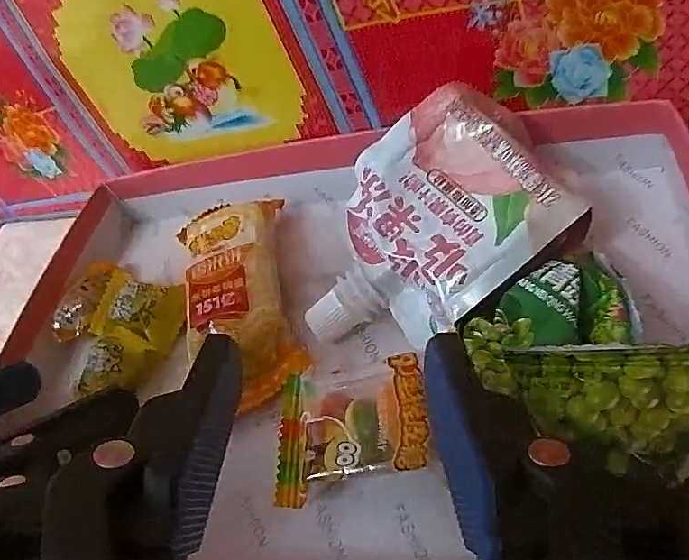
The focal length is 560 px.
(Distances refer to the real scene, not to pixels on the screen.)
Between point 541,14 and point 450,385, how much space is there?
0.131 m

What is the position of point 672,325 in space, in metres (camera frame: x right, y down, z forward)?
(0.105, 0.018, 0.156)

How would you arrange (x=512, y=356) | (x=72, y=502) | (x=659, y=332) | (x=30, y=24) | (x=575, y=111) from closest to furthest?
(x=72, y=502) < (x=512, y=356) < (x=659, y=332) < (x=575, y=111) < (x=30, y=24)

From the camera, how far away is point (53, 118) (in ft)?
0.848

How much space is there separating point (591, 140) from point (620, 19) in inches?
2.04

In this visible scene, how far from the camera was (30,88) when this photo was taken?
0.796 feet

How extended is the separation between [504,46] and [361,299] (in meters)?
0.102

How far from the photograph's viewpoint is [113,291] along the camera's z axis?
23.9 cm

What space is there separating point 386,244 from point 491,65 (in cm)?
7.5

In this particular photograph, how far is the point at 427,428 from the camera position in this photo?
0.483 feet

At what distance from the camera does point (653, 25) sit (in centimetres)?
15.2

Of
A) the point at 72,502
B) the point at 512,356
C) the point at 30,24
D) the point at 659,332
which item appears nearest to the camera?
the point at 72,502

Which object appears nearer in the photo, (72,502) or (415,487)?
(72,502)

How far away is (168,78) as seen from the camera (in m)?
0.222

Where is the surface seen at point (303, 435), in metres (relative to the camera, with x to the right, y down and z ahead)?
(-0.012, 0.047, 0.161)

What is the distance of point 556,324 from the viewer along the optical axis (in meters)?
0.141

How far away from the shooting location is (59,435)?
0.476ft

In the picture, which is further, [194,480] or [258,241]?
[258,241]

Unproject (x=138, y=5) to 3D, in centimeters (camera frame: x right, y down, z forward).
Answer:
(-8.4, -10.8, 19.2)

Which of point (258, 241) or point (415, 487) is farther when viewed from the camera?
point (258, 241)

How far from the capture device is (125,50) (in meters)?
0.212

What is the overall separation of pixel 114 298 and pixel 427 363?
164 millimetres

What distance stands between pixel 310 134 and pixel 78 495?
7.49 inches
